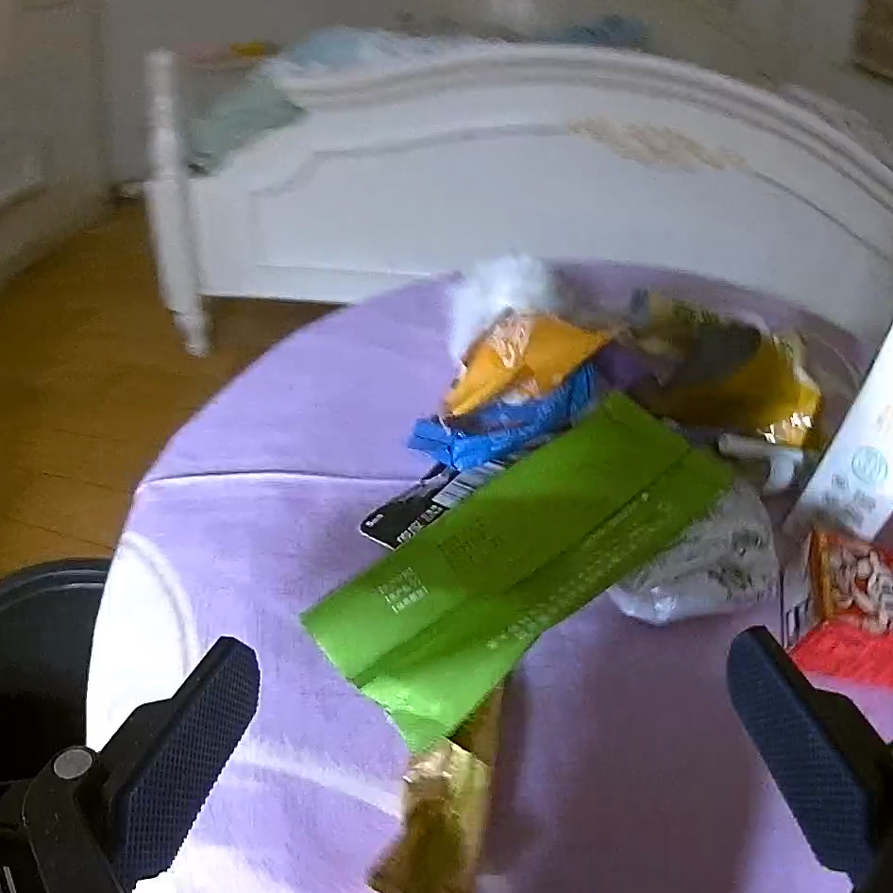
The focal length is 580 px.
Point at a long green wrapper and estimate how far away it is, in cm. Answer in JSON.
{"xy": [440, 619], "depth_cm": 18.0}
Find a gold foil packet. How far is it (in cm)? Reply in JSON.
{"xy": [429, 867], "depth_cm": 13.2}
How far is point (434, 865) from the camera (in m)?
0.133
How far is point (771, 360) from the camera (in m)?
0.234
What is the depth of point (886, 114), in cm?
197.1
